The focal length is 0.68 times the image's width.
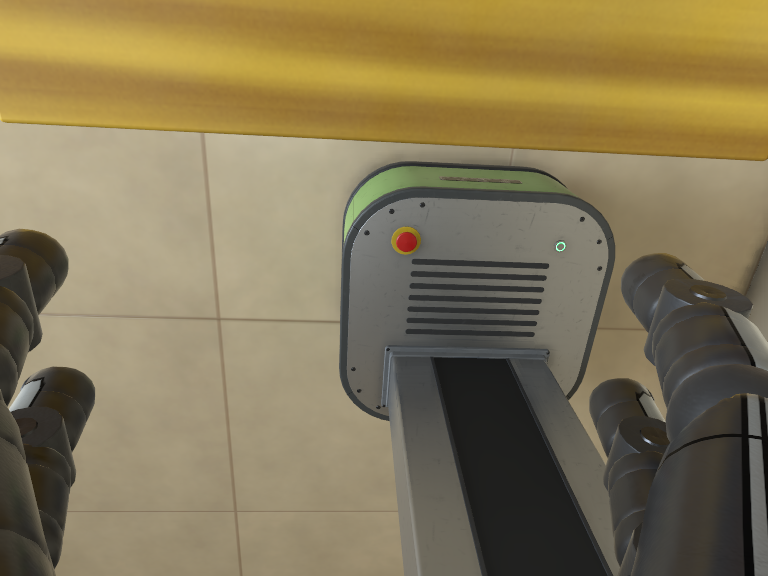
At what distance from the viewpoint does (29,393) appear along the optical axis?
0.409 feet

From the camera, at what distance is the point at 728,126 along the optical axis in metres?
0.222

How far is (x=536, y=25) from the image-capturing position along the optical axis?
20.2 centimetres

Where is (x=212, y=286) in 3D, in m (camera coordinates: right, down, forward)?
(-0.369, -0.003, 1.137)

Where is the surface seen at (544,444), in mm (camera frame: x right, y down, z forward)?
(225, 219, 738)

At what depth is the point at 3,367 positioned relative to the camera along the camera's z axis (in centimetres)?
8.0

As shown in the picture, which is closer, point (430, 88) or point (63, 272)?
point (63, 272)

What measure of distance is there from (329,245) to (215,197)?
24.6 centimetres

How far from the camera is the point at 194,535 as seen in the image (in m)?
1.463

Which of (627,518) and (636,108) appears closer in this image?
(627,518)

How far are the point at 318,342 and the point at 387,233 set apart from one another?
45.6 cm

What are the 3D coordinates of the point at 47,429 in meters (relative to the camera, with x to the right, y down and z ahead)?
(-0.072, 0.030, 0.113)

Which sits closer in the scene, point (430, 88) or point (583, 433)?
point (430, 88)

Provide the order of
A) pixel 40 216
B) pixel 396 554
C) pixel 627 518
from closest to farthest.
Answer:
pixel 627 518, pixel 40 216, pixel 396 554

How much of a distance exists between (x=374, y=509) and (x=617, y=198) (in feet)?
3.323

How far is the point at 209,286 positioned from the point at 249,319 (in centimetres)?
11.3

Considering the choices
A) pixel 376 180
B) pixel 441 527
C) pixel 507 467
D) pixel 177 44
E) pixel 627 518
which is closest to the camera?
pixel 627 518

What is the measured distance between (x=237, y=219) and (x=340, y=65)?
0.917 m

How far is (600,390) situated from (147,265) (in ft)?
3.659

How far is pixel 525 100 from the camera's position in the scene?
0.213 meters

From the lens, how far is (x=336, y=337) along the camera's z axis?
1.209 m

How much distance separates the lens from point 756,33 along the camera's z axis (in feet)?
0.679

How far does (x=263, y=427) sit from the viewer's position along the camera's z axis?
1.311 meters
